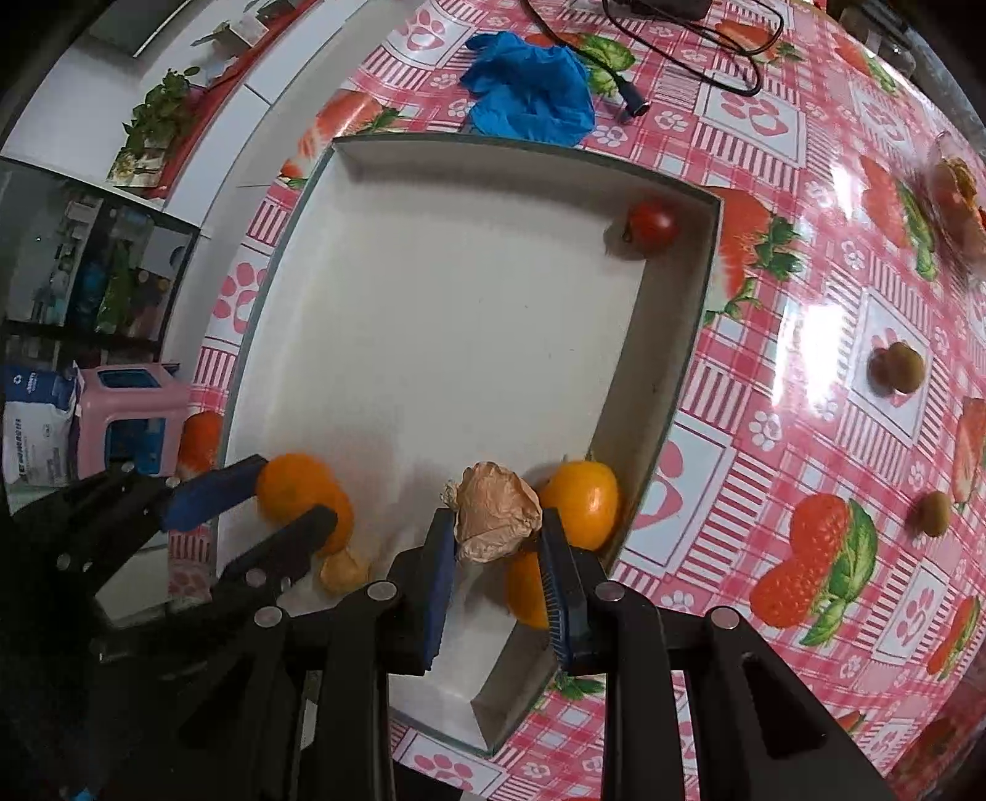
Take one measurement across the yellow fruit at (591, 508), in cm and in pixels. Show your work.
True size ≈ 3.3 cm
Endpoints: (559, 465), (611, 534)
Size in the image = √((611 - 559)² + (534 - 465)²) = 86 px
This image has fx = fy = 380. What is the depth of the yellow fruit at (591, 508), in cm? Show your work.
Depth = focal length × true size / size in the image = 380 × 3.3 / 86 = 14.6 cm
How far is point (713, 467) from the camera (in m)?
0.15
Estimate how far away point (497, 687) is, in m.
0.17
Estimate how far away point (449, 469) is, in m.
0.18
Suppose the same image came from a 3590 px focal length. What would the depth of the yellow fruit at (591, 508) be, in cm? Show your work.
Depth = focal length × true size / size in the image = 3590 × 3.3 / 86 = 137.8 cm
